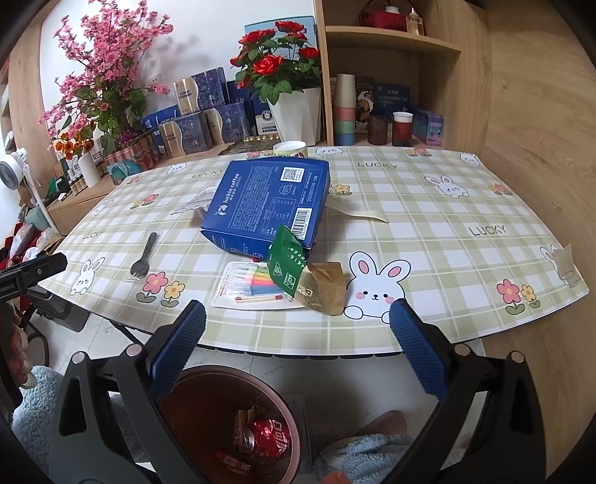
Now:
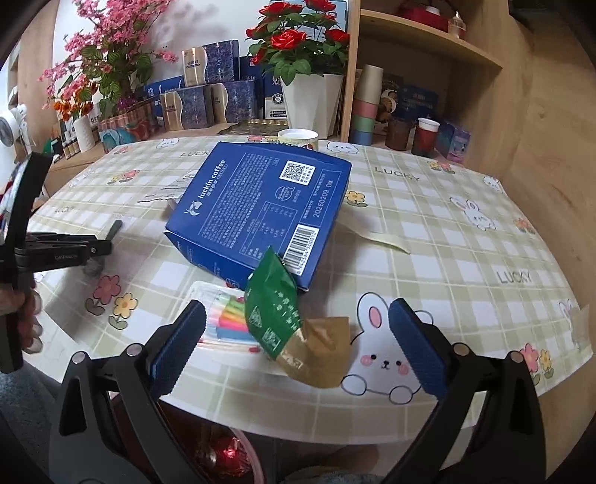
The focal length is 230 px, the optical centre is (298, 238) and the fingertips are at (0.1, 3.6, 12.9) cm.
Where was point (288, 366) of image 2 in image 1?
[303, 296]
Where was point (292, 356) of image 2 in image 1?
[304, 288]
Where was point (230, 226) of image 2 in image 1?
[251, 217]
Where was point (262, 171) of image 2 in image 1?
[267, 177]
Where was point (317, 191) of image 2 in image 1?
[308, 184]
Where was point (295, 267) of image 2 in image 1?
[299, 235]
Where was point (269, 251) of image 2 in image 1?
[281, 226]
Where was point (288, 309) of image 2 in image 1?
[297, 256]
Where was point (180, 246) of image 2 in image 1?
[215, 238]
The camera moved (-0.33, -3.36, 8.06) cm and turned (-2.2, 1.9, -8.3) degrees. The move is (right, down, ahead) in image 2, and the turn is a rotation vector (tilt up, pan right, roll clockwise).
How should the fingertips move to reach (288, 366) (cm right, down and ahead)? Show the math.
Same point in image 1: (303, 296)
Lens distortion: too large to triangulate
Estimated depth ≈ 12.7 cm
Right of the camera ≈ -0.7 cm
Down from the camera ≈ 8.0 cm
From the fingertips = (right, down, depth) - fingertips = (-0.7, 8.0, 12.7) - (0.1, 3.6, 12.9) = (-0.8, 4.4, -0.2) cm
Between the fingers? no
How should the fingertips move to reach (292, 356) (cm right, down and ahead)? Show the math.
Same point in image 1: (304, 288)
Lens distortion: too large to triangulate
Estimated depth ≈ 12.3 cm
Right of the camera ≈ -0.4 cm
Down from the camera ≈ 7.0 cm
From the fingertips = (right, down, depth) - fingertips = (-0.4, 7.0, 12.3) - (0.1, 3.6, 12.9) = (-0.5, 3.4, -0.6) cm
Between the fingers? no
